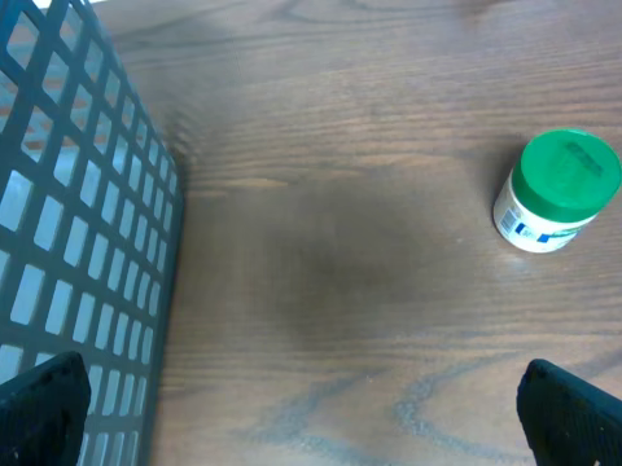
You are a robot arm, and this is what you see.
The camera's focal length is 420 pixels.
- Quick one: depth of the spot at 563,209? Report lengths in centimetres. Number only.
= 28.3
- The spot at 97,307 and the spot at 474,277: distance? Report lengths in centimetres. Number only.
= 28.4
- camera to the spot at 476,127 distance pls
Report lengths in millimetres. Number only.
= 412
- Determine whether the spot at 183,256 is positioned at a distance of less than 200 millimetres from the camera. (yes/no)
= no
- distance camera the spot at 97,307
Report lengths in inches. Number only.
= 9.7
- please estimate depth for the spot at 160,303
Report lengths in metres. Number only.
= 0.343
